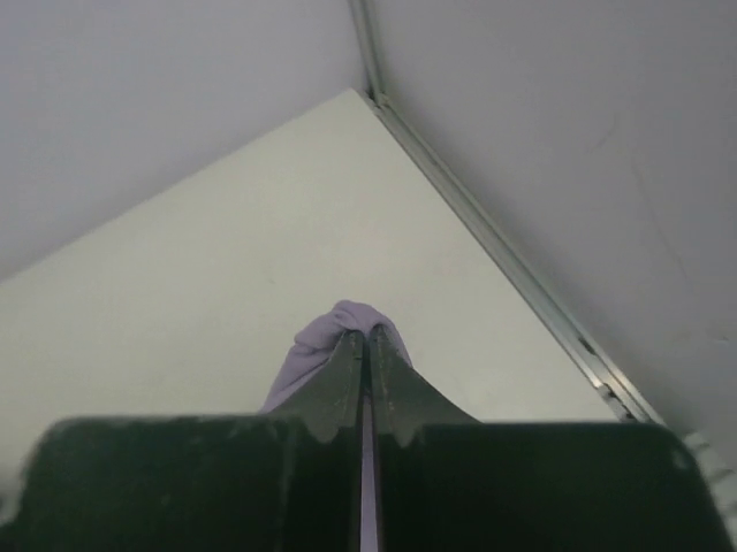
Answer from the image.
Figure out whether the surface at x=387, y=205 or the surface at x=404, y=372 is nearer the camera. the surface at x=404, y=372
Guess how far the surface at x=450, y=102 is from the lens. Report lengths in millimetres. 629mm
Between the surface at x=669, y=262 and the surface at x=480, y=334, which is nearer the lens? the surface at x=669, y=262
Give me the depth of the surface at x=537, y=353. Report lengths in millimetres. 567mm
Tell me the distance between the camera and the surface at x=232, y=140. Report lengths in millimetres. 819mm
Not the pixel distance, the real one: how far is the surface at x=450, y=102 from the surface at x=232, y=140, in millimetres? 412mm
